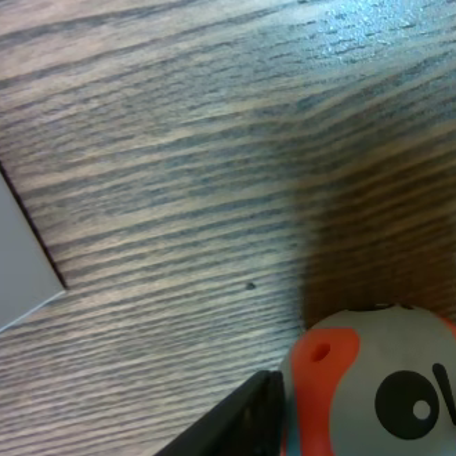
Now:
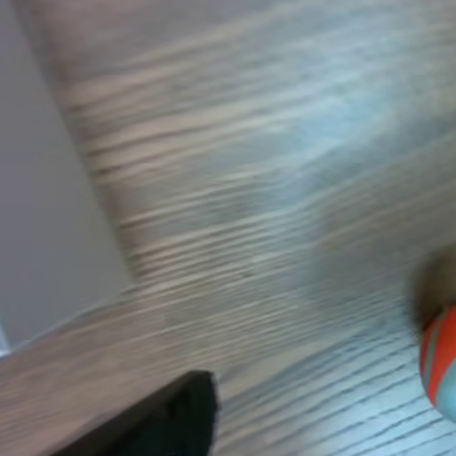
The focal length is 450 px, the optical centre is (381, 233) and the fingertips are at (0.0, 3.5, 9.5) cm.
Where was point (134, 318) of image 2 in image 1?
[67, 344]
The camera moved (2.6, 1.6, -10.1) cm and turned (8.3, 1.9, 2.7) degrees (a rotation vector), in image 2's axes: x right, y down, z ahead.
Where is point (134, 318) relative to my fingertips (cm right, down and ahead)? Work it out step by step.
Match in image 1: (67, 344)
Lens distortion: small
Without the rotation = (67, 344) rotated by (-8.3, -1.9, -2.7) degrees = (35, 437)
Shift in y = 437 − 318 = 119 px
Pixels from centre = 437 − 233 = 204 px
Depth = (focal length × move down − pixels from centre × move ahead) / shift = (450 × 1.6 − 204 × (-10.1)) / 119 = (720 − (-2060.4)) / 119 = 2780.4 / 119 = 23.4 cm
Right of the camera ≈ -13.0 cm
Down from the camera ≈ 4.5 cm
From the fingertips = (right, down, depth) − fingertips = (-13.0, 4.5, 23.4) − (0.0, 3.5, 9.5) = (-13.0, 1.0, 13.9) cm
Between the fingers? no
